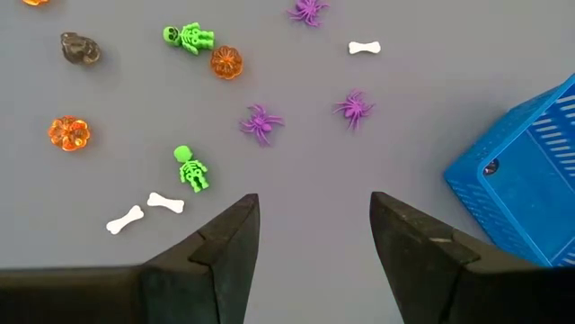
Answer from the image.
(1) How far apart sideways are the gripper tips and the blue basket at (530, 171), and in what direction? Tell me briefly.
Solution: Estimate: 7.9 inches right.
(2) How far apart sideways are the gripper tips and the dark skull at (80, 48), and in what direction? Tell me briefly.
Solution: Estimate: 5.9 inches left.
(3) In the picture from the camera on the wrist, what's the up/down difference between the dark skull at (80, 48) and the gripper's direction line? Tell me briefly.
Solution: 2.3 inches up relative to the gripper axis.
